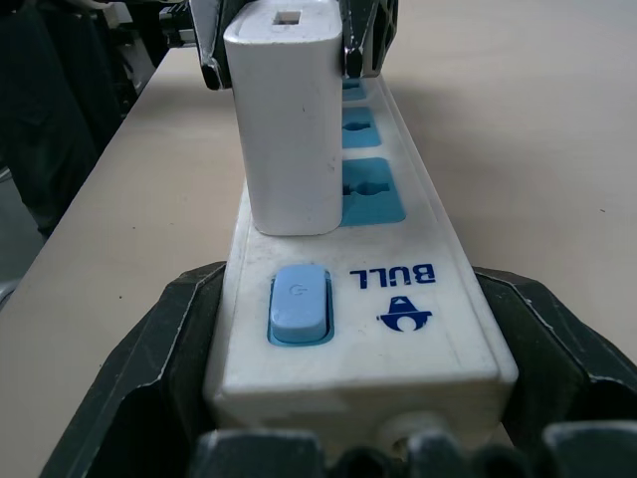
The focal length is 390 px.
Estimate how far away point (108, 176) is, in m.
0.19
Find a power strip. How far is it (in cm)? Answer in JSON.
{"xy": [398, 288], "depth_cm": 8.0}
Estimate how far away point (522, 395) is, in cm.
6.7
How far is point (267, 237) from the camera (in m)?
0.09
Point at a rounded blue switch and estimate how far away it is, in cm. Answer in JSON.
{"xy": [299, 303], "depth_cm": 7.5}
